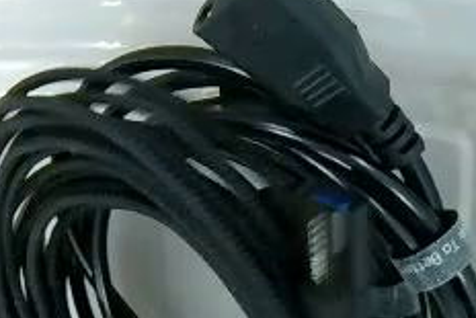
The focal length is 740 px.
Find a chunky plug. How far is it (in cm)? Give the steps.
Location: (300, 58)
Opposite edges: (279, 100), (345, 15)
Apparent size = √((345 − 279)² + (100 − 15)²) = 108 px
Physical size ≈ 2.3 cm
Distance from the camera = focal length × physical size ÷ apparent size = 740 × 2.3 ÷ 108 = 15.8 cm
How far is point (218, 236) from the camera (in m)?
0.169
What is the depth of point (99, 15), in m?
0.275
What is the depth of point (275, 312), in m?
0.169
